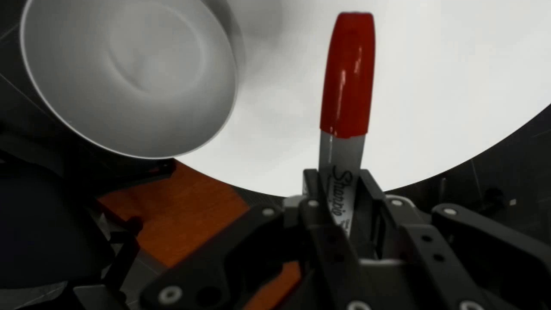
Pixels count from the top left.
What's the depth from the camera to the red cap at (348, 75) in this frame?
0.136 m
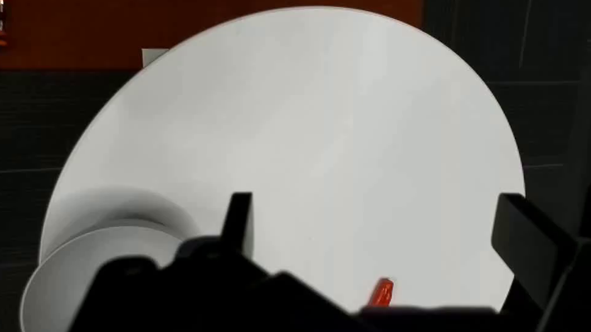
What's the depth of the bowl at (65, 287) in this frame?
0.445 m
